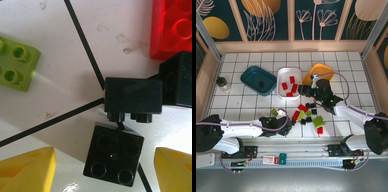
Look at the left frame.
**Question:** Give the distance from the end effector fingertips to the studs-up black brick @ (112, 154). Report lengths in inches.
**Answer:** 0.2

